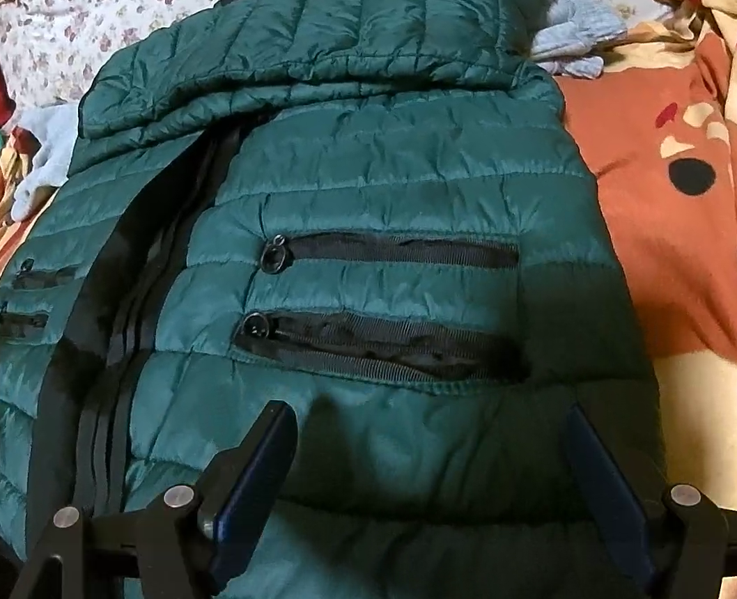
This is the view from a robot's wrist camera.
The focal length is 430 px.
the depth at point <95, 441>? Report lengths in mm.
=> I'd say 162mm.
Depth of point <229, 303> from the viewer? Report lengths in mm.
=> Approximately 182mm.
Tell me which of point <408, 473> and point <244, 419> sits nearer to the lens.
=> I'd say point <408, 473>.
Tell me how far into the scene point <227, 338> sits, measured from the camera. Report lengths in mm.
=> Roughly 171mm.
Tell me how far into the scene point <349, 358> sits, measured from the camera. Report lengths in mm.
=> It's about 151mm away.
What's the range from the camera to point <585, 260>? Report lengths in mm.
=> That's 149mm.
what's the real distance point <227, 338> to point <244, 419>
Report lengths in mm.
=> I'd say 38mm.
